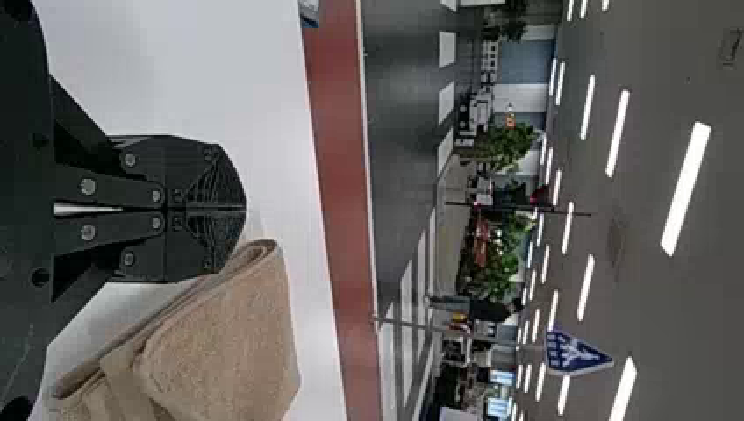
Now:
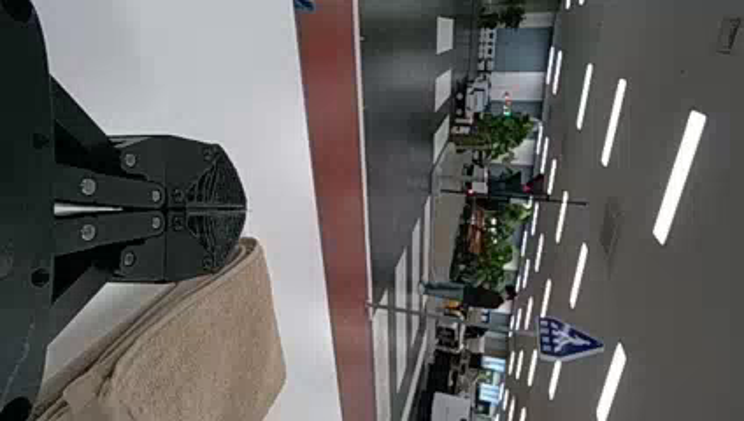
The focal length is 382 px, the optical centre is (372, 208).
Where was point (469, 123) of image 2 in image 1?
[473, 135]
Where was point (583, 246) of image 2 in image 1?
[589, 258]
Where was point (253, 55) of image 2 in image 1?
[264, 85]
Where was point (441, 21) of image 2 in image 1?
[443, 36]
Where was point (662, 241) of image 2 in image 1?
[670, 253]
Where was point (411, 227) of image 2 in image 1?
[416, 239]
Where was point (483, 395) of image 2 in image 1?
[491, 410]
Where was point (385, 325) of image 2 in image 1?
[391, 339]
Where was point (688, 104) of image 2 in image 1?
[692, 115]
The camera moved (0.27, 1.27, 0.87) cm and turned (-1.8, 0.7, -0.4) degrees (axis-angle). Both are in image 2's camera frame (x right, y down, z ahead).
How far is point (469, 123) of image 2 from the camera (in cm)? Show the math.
Match in image 1: (473, 135)
Lens distortion: small
Without the rotation = (473, 135) rotated by (1.8, -0.7, 0.4) degrees = (469, 123)
Shift in x = 469 - 469 = 0 px, too small to triangulate
Estimated depth: about 879.3 cm
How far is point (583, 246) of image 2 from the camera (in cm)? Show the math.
Match in image 1: (589, 258)
Lens distortion: small
Without the rotation = (589, 258) rotated by (1.8, -0.7, 0.4) degrees = (582, 247)
Shift in x = 582 - 583 = -1 px, too small to triangulate
Estimated depth: about 634.1 cm
